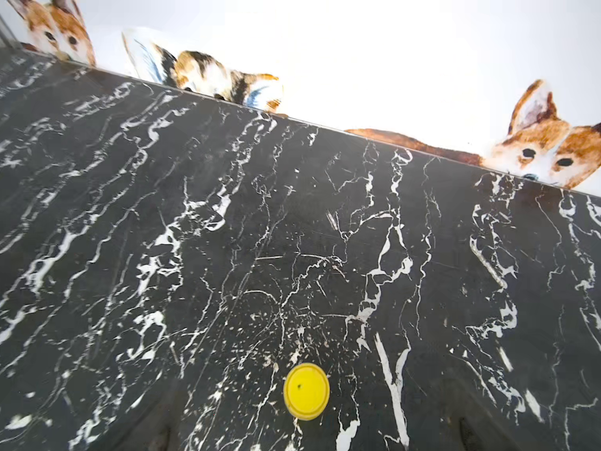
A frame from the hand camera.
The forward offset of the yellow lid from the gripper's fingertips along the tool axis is 6 centimeters.
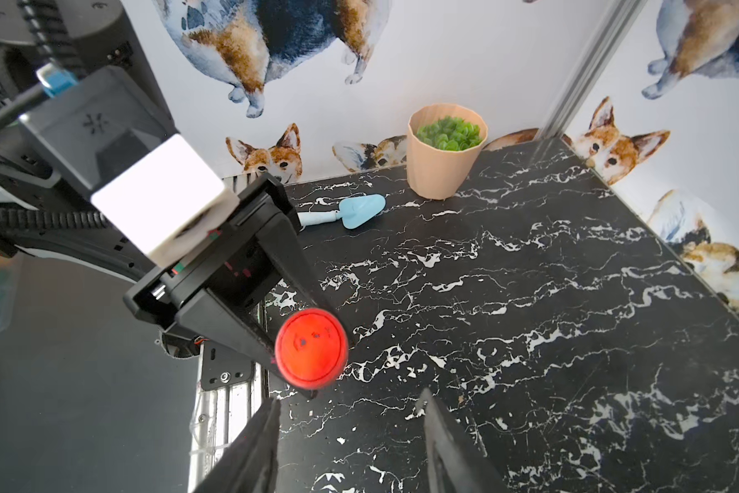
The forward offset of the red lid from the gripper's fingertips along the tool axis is 4 centimeters.
